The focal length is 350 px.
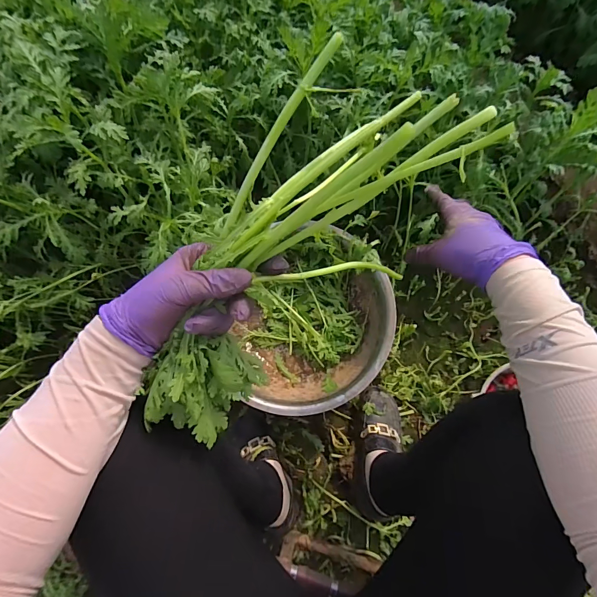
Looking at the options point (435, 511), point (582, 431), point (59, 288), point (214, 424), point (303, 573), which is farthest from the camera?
point (59, 288)

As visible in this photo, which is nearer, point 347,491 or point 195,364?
point 195,364

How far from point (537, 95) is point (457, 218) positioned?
0.511 meters

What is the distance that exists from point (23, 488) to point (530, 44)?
129.2cm

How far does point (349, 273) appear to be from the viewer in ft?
2.361

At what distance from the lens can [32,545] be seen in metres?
0.242

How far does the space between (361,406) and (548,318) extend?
0.464 m

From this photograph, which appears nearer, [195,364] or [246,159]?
[195,364]

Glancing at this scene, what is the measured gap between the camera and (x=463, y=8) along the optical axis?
686 mm

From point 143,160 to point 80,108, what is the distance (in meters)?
0.139

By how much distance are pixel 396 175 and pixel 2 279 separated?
741 mm

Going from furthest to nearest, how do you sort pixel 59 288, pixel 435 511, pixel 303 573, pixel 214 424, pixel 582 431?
pixel 59 288 > pixel 303 573 > pixel 435 511 > pixel 214 424 > pixel 582 431

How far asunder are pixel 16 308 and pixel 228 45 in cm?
60.2

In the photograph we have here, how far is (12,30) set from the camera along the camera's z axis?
1.949 ft

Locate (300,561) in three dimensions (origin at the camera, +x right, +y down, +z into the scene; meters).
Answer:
(0.003, 0.460, 0.615)

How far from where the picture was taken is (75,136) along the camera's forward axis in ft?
1.550

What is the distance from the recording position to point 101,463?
0.931ft

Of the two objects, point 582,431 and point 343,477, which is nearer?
point 582,431

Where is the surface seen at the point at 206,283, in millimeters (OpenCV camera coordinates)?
(-70, -11, 270)

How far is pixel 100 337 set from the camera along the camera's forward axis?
27.7 centimetres

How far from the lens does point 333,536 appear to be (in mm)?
640

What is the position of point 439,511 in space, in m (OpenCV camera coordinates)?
(0.160, 0.241, 0.400)

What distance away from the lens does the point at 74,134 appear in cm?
47.2
